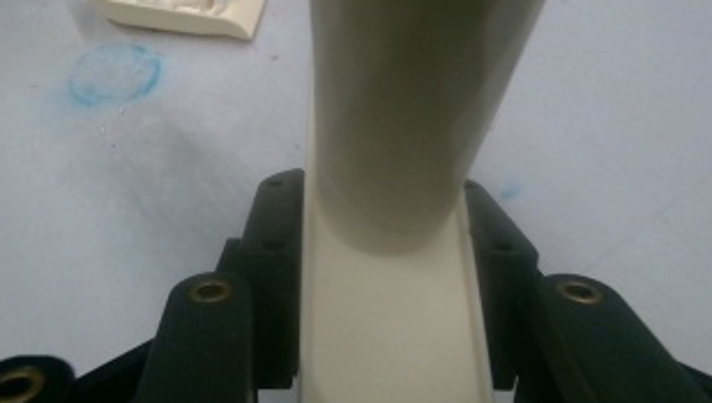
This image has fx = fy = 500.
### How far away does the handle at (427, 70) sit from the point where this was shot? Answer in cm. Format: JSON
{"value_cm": 6.1}

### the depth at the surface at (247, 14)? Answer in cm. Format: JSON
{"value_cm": 28.0}

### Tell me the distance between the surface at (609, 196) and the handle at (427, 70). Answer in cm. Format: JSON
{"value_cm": 20.2}

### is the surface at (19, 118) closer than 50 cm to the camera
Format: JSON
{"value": true}

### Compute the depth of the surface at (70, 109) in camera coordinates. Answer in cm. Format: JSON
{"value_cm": 24.6}

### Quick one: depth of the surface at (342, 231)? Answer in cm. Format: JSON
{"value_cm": 8.7}

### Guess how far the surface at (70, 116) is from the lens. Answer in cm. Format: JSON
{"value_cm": 24.4}

